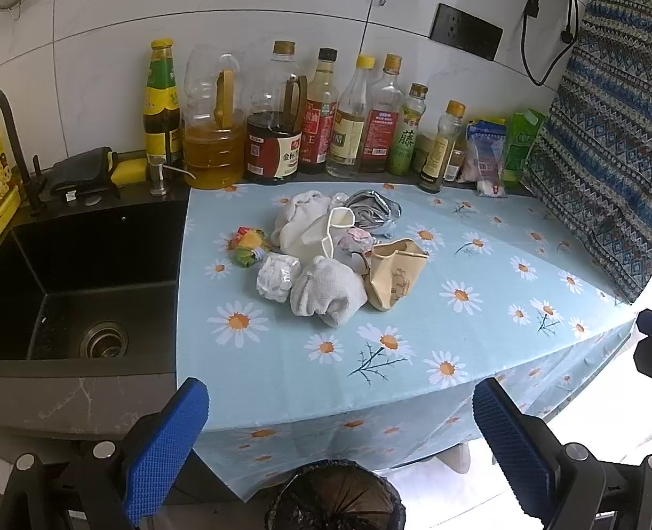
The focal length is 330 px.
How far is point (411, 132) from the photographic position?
2.034 ft

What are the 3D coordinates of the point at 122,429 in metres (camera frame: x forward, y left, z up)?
(0.245, 0.201, -0.153)

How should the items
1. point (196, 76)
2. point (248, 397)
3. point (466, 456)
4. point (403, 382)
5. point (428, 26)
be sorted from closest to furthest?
point (248, 397) → point (403, 382) → point (196, 76) → point (428, 26) → point (466, 456)

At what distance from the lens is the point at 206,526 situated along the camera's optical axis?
0.746 meters

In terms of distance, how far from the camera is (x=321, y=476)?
549mm

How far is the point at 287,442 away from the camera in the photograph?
34.7cm

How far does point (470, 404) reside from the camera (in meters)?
0.421

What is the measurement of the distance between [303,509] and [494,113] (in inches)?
39.39

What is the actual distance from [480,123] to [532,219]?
258mm

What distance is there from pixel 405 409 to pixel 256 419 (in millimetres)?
172

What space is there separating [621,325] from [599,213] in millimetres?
277

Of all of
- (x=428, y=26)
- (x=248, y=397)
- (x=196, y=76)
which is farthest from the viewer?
(x=428, y=26)

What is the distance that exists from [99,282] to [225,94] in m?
0.443

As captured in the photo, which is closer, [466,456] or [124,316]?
[124,316]

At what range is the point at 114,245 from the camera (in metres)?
0.527

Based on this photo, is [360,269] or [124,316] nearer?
[360,269]

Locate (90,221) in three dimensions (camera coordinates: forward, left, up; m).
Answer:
(0.482, 0.425, 0.087)

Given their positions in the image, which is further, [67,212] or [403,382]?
[67,212]

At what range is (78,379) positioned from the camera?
0.877 ft

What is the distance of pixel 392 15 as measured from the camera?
48.5cm

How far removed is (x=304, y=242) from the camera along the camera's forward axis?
15.16 inches

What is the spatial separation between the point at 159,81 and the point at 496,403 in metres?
0.589

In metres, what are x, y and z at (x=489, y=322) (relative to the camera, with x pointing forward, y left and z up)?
(0.411, -0.226, -0.077)
